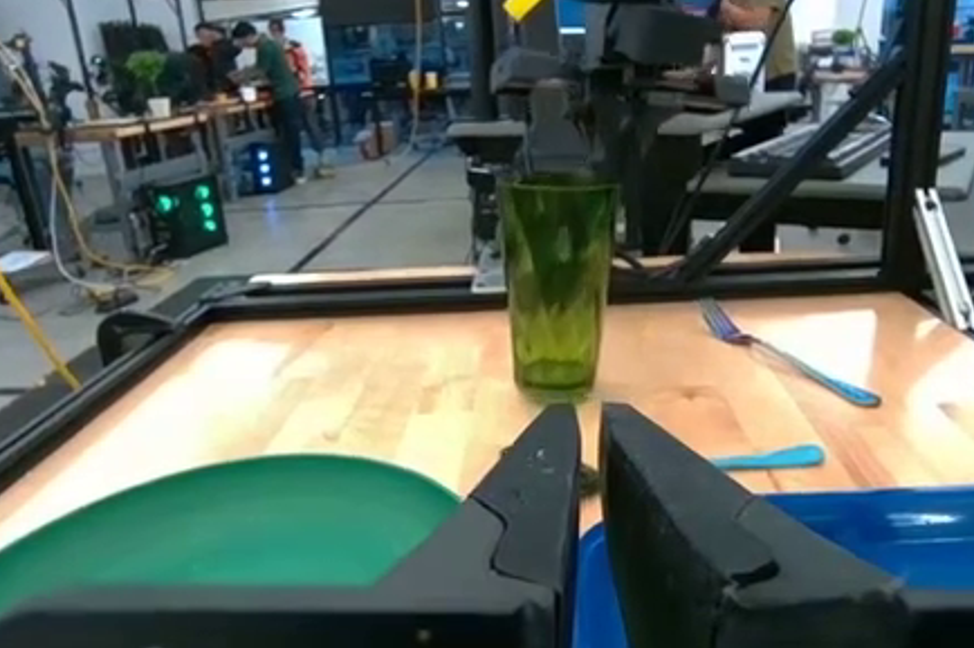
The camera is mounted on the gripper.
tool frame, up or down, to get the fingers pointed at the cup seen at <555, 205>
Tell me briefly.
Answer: The gripper should go down.
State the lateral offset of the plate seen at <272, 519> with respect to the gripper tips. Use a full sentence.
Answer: To line the gripper up with the plate seen at <272, 519>, it needs to move 15.1 centimeters to the left.
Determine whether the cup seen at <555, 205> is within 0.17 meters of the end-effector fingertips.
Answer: No.
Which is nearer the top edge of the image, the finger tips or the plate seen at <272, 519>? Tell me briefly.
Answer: The finger tips are nearer the top of the image than the plate seen at <272, 519>.
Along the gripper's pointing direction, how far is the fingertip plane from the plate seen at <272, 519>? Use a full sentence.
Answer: The axial distance from the jaws to the plate seen at <272, 519> is 25.1 centimeters.
